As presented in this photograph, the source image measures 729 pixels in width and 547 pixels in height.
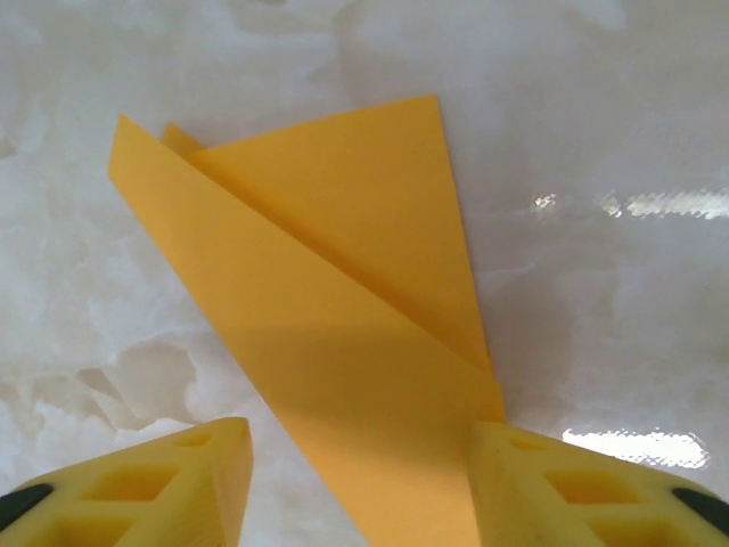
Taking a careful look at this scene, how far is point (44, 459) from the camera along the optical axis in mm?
144

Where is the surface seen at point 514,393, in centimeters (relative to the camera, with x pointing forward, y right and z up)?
(10.4, 3.7, -2.7)

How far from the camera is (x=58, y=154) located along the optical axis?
11.7 centimetres

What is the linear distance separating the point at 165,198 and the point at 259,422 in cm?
6.3

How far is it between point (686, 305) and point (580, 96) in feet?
0.159

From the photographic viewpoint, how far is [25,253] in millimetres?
127

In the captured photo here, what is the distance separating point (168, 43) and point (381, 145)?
0.186 ft

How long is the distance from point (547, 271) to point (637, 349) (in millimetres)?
26

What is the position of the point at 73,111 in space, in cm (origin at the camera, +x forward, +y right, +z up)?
(11.3, -7.2, 4.2)

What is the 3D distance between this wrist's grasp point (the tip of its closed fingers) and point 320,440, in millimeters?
17

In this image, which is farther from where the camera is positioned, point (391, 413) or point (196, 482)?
point (391, 413)

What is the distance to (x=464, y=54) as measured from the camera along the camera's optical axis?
0.091 metres

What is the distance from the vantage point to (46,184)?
0.394ft

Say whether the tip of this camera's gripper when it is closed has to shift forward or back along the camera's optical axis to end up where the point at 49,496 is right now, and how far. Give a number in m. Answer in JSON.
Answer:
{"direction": "back", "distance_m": 0.032}

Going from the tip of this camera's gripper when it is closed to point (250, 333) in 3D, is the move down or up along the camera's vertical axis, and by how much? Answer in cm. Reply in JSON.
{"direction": "up", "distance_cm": 2.1}

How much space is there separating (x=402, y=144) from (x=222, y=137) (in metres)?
0.043

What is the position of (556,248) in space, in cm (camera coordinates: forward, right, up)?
(9.6, 4.3, 0.6)

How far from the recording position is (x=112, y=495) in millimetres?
69

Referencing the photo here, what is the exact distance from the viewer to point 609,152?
89 millimetres

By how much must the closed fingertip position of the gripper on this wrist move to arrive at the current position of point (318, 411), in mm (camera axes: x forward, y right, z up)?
(12, -10, 3)

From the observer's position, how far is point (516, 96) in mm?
91

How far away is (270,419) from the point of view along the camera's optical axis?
0.121m

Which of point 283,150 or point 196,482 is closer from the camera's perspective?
point 196,482

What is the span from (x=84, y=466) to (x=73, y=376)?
0.252 ft
